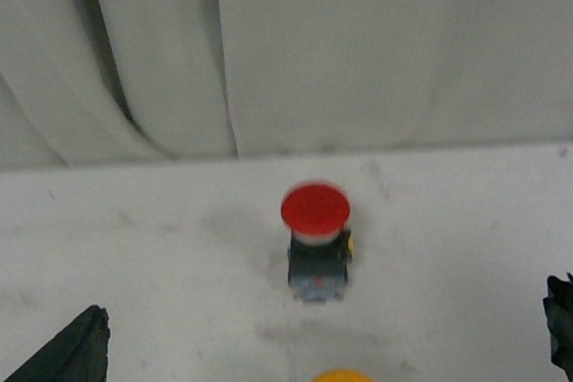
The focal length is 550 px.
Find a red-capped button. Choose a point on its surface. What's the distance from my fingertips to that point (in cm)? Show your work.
Where the fingertips would meet: pixel (308, 308), depth: about 10.0 cm
Red-capped button: pixel (314, 208), depth: about 29.6 cm
Ahead = object depth - fingertip depth = 29.6 - 10.0 = 19.6 cm
Right of the fingertips: about 1.9 cm
Down from the fingertips: about -1.1 cm
Distance = sqrt(ahead^2 + right^2 + down^2) = sqrt(19.6^2 + 1.9^2 + (-1.1)^2) = 19.7 cm
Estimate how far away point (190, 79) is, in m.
0.35
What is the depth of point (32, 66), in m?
0.34
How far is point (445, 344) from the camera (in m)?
0.32
